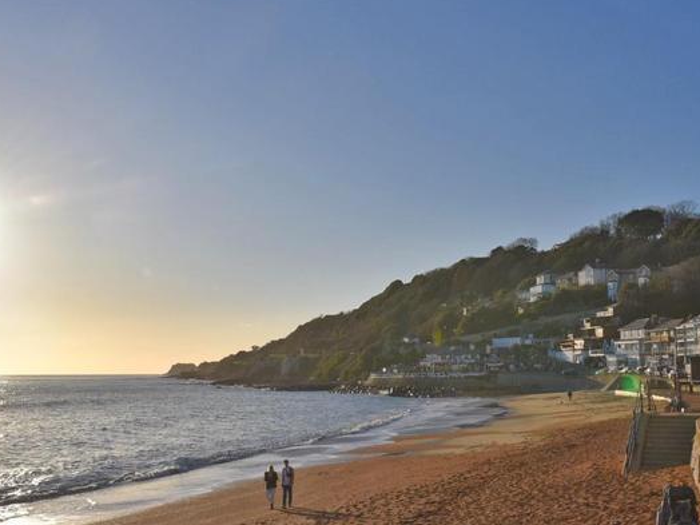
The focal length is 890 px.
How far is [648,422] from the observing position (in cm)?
2332

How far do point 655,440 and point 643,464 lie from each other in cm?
145

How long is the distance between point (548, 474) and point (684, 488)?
36.0 ft

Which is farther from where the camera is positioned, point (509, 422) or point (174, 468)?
point (509, 422)

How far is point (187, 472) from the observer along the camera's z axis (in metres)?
36.4

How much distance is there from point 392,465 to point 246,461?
9321mm

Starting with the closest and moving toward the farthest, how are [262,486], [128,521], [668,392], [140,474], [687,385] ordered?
[128,521], [262,486], [140,474], [668,392], [687,385]

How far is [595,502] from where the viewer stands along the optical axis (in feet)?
54.0

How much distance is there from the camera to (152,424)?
68.8 m

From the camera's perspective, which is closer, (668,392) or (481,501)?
(481,501)

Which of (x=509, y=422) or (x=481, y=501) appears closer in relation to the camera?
(x=481, y=501)

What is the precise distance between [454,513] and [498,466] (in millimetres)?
9440

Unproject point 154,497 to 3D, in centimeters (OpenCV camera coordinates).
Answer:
(-648, 778, 2862)

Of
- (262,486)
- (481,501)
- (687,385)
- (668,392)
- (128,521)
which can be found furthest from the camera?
(687,385)

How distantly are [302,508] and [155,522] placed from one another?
12.7 feet

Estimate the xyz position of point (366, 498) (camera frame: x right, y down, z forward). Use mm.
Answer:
(413, 6147, 22845)

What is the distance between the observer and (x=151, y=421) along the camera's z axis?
7219 centimetres

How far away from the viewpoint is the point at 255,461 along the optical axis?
39.8 meters

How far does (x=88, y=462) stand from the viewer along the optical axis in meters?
40.9

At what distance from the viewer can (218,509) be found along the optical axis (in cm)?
2410

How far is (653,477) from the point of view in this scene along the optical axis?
1885cm

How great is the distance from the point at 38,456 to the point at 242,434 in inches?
617

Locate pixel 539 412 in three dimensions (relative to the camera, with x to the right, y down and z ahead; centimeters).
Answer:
(1381, 1108, 6604)
